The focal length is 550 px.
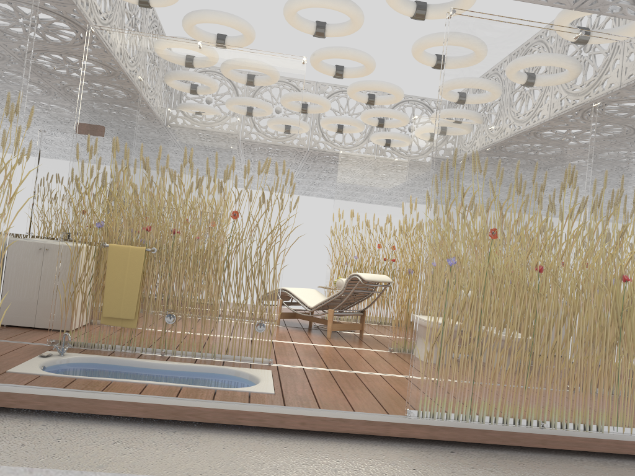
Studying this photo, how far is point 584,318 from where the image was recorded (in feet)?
11.7

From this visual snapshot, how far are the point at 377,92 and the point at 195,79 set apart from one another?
5.91 metres

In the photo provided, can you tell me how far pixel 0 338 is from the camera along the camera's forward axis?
444cm

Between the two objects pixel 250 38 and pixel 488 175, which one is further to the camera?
pixel 250 38

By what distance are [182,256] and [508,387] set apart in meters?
2.65

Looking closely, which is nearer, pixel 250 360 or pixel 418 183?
pixel 250 360

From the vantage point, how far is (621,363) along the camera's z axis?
11.7ft

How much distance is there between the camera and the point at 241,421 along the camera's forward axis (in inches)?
130

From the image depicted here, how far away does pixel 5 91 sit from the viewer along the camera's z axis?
318cm

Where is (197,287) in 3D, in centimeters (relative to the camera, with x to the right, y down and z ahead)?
(-98, 41, 450)

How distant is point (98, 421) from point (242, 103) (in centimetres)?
266

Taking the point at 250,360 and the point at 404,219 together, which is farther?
the point at 404,219

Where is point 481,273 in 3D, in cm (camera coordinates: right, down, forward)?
(104, 23, 348)

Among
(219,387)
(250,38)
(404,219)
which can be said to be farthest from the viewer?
(404,219)

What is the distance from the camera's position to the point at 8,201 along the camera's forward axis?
127 inches

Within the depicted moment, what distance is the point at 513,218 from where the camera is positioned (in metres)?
3.51

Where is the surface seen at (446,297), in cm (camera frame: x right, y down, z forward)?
(81, 38, 345)

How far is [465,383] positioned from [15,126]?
3.11 m

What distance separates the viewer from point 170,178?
14.8ft

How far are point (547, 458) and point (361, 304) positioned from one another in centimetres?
506

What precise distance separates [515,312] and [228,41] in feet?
13.0

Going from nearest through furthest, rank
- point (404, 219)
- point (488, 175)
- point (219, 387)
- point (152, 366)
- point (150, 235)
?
point (488, 175) < point (219, 387) < point (152, 366) < point (150, 235) < point (404, 219)

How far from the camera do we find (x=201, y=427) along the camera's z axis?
10.9 feet
